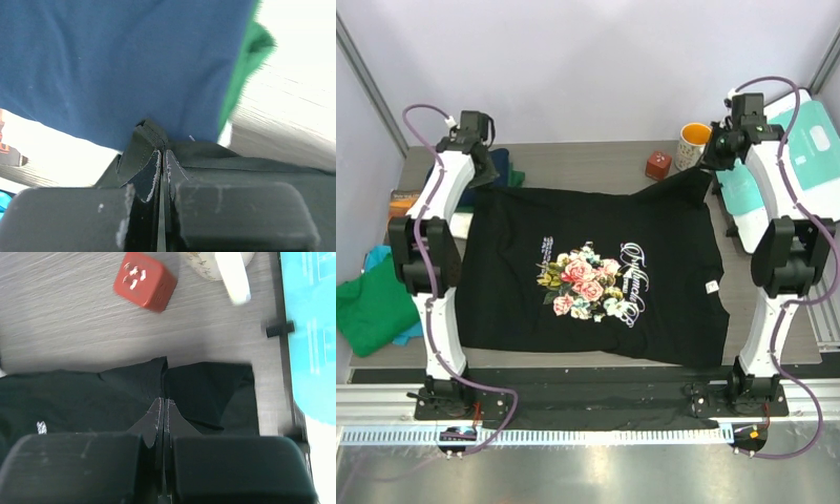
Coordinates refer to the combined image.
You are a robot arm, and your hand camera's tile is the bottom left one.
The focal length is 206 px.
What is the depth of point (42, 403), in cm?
41.9
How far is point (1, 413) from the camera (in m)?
0.463
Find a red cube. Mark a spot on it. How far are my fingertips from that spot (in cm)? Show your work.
Where the fingertips would meet: at (164, 402), depth: about 14.9 cm
Red cube: at (146, 280), depth: about 24.4 cm
Forward = object depth - fingertip depth = 24.4 - 14.9 = 9.5 cm
Right of the fingertips: about -2.4 cm
Down from the fingertips: about -13.3 cm
Total distance = sqrt(forward^2 + right^2 + down^2) = sqrt(9.5^2 + (-2.4)^2 + (-13.3)^2) = 16.5 cm
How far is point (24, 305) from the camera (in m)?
0.403
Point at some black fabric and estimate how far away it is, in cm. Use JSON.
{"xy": [199, 388], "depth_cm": 29.5}
